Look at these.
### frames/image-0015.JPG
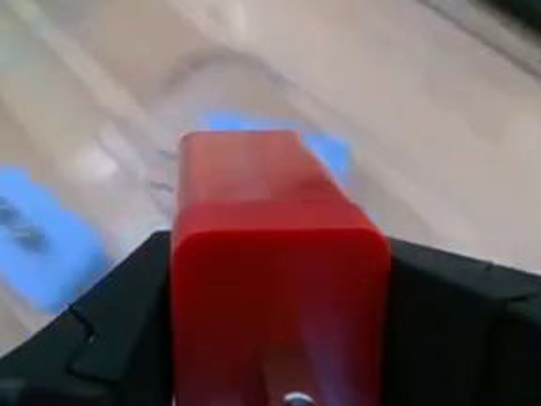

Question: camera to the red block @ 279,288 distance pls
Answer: ~7.9 cm

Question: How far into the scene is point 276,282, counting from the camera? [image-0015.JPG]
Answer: ~7.8 cm

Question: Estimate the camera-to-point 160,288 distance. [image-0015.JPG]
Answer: ~8.0 cm

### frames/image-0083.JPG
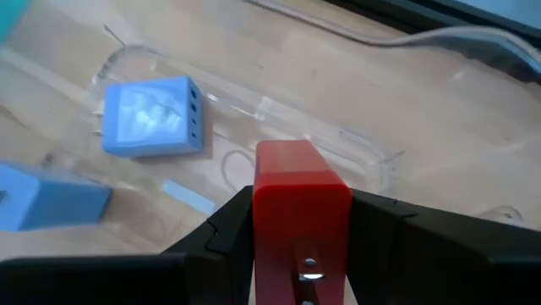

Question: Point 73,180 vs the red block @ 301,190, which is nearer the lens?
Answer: The red block @ 301,190

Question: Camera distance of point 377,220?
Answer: ~6.8 cm

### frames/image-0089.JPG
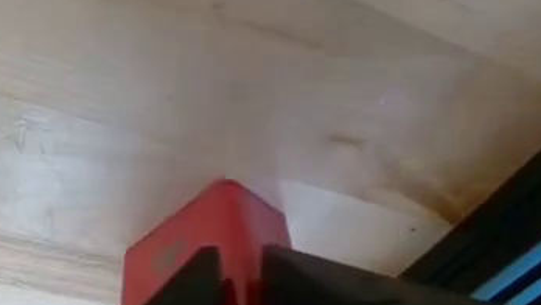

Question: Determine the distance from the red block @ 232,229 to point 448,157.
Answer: ~6.1 cm

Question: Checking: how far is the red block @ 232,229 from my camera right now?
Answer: ~11.6 cm

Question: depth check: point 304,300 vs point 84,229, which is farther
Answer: Point 84,229

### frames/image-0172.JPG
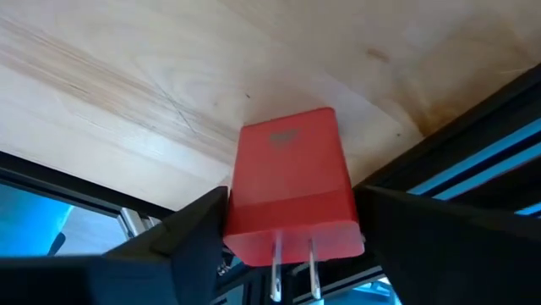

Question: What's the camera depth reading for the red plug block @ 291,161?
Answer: ~10.5 cm

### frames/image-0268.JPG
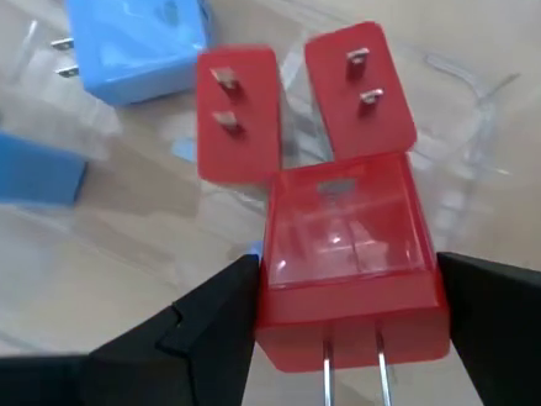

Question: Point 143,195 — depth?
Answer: ~20.2 cm

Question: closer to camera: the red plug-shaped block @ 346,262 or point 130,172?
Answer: The red plug-shaped block @ 346,262

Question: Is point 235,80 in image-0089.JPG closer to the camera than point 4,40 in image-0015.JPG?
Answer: Yes

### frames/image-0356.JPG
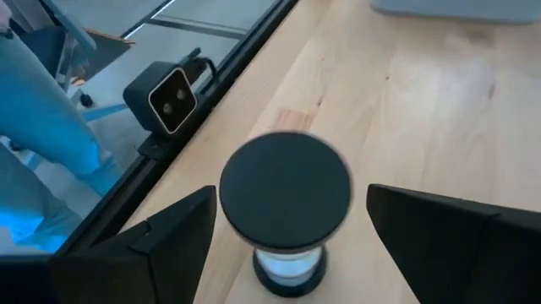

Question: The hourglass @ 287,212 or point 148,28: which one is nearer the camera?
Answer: The hourglass @ 287,212

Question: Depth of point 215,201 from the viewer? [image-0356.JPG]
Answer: ~10.7 cm

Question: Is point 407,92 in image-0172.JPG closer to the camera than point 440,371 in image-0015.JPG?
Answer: No

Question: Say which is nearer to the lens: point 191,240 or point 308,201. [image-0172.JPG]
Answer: Point 191,240

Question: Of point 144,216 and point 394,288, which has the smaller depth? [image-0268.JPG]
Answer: Point 394,288

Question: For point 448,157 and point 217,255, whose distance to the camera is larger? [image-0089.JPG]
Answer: Point 448,157

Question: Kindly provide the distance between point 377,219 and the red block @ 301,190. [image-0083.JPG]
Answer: ~2.1 cm

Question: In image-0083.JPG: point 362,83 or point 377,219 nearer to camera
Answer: Point 377,219

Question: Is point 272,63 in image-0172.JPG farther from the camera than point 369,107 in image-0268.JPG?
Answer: No

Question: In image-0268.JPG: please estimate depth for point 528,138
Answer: ~17.6 cm

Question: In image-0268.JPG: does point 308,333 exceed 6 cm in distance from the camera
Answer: Yes

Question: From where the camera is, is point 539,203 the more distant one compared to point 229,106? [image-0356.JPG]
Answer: No

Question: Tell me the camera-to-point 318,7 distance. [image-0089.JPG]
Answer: ~10.4 cm

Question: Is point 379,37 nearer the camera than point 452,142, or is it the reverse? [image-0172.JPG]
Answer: Point 379,37

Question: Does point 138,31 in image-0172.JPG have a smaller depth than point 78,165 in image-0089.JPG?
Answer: Yes

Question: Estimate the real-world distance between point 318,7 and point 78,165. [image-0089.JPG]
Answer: ~6.8 cm

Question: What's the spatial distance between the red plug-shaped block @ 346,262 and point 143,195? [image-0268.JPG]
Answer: ~13.4 cm

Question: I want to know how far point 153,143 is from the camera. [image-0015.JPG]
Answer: ~25.6 cm

